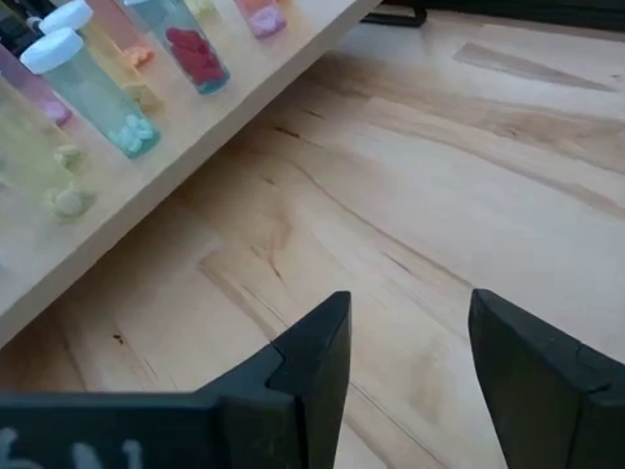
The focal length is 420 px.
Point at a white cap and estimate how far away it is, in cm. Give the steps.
Position in the image: (56, 47)
Opposite edges: (26, 66), (77, 35)
Apparent size = √((77 - 26)² + (66 - 35)²) = 60 px
Physical size ≈ 2.6 cm
Depth = focal length · physical size / apparent size = 420 · 2.6 / 60 = 18.2 cm
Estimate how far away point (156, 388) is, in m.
0.192
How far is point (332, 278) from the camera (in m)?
0.198
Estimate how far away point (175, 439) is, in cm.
3.6
